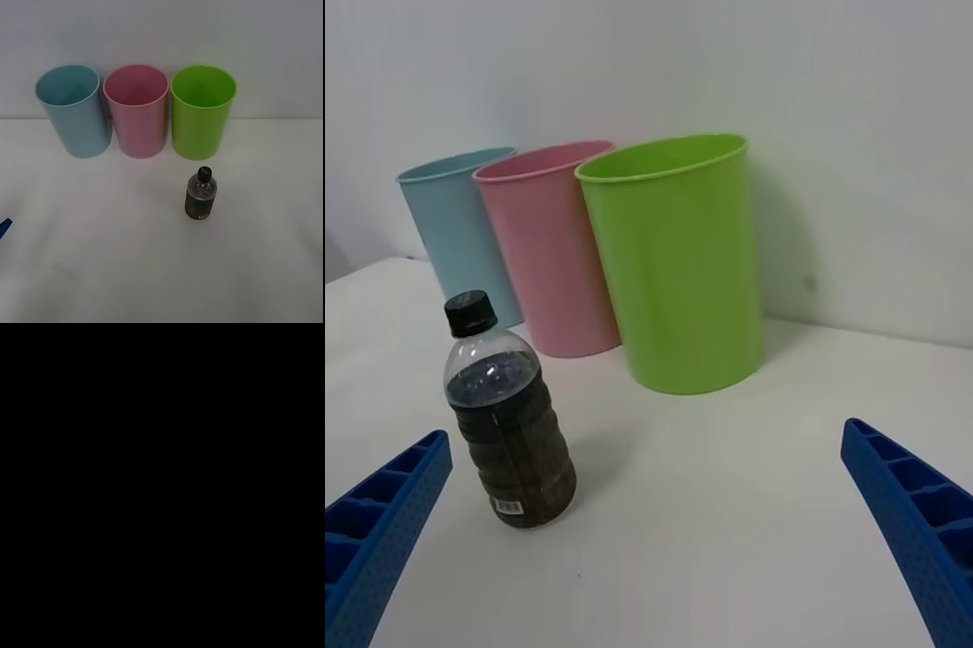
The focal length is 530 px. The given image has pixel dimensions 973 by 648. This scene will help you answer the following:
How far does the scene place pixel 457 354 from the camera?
0.36 m

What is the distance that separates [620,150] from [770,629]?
440 mm

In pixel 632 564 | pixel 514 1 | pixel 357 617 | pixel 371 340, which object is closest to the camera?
pixel 357 617

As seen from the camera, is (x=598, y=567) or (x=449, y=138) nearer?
(x=598, y=567)

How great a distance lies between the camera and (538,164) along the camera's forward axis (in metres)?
0.66

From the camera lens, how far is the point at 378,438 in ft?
1.82

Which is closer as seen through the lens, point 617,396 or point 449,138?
point 617,396

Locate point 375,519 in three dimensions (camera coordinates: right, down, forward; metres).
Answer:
(-0.057, 0.040, 0.111)

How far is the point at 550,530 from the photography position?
411 millimetres

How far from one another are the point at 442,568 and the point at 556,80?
54.6 centimetres

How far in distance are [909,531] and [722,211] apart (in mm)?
369

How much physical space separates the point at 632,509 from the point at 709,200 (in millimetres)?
253

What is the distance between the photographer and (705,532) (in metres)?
0.38

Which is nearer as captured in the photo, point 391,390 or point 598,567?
point 598,567

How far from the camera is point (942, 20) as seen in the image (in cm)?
39.8

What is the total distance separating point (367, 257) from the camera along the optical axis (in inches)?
48.22

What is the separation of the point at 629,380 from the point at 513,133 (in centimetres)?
41.0

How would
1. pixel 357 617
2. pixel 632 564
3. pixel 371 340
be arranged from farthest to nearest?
pixel 371 340, pixel 632 564, pixel 357 617

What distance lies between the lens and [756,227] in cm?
58.5

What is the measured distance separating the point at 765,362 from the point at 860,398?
0.10 meters

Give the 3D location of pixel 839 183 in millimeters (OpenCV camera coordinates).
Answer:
(185, -137, 508)

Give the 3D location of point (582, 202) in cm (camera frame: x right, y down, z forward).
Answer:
(-6.9, -12.6, 54.6)

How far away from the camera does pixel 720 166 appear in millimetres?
428
